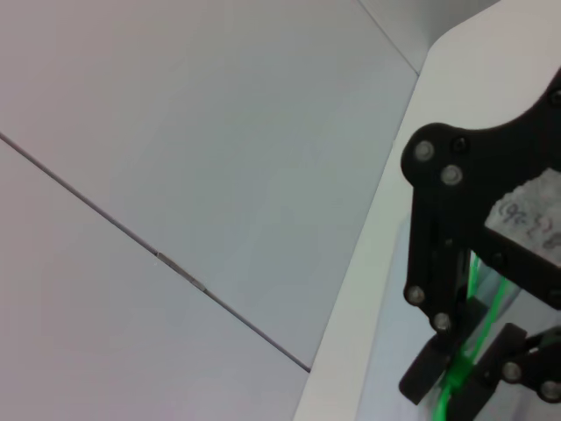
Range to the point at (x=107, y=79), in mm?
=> 395 mm
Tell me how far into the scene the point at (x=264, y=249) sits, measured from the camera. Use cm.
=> 45.4 cm
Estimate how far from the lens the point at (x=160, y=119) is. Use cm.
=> 41.7 cm
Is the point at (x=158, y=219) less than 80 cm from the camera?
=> yes
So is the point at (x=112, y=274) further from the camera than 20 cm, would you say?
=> yes
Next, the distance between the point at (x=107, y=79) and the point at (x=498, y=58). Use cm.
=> 40.3 cm
